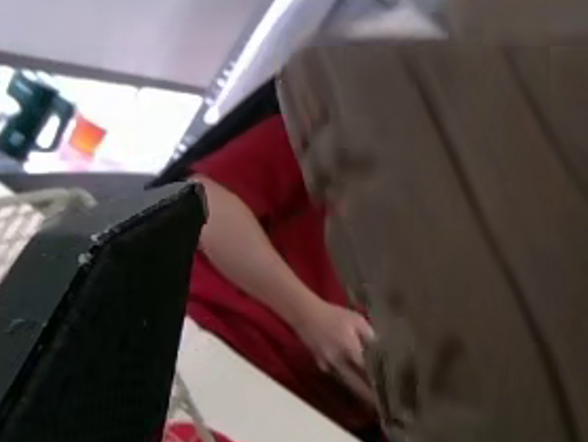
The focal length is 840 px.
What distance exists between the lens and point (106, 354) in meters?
0.079

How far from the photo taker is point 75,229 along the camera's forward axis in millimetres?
84

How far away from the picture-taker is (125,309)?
3.26 inches

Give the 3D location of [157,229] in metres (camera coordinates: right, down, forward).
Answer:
(-0.014, 0.001, 0.092)

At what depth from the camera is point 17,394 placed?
0.067 meters

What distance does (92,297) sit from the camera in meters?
0.076

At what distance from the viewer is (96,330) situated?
76 millimetres

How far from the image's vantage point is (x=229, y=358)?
81.2cm

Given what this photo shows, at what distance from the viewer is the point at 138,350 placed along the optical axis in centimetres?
8.6

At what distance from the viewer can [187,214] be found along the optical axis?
0.337 ft
